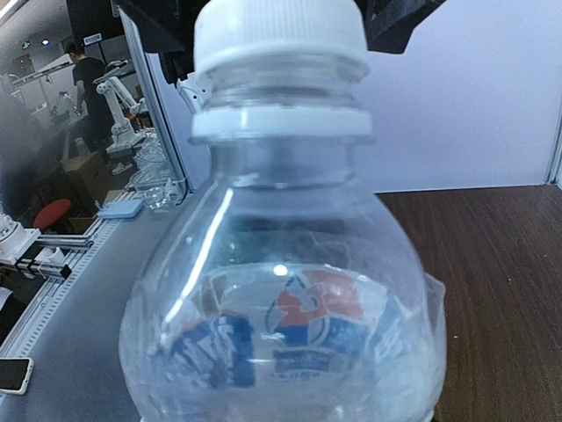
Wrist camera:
(1) I'd like the distance from the camera to pixel (x=113, y=355).
Solution: 39.6 cm.
(2) I'd like the distance from the camera to pixel (x=68, y=86).
Solution: 254.8 cm.
(3) I'd like the distance from the camera to pixel (x=402, y=207).
Solution: 59.0 cm.
(4) I'd like the distance from the camera to pixel (x=407, y=114).
Solution: 57.4 cm.
(5) I'd like the distance from the camera to pixel (x=479, y=258).
Solution: 43.3 cm.
(6) I'd like the distance from the camera to pixel (x=467, y=229).
Solution: 49.5 cm.
(7) Distance of pixel (x=449, y=143) from camera < 37 cm?
Solution: No.
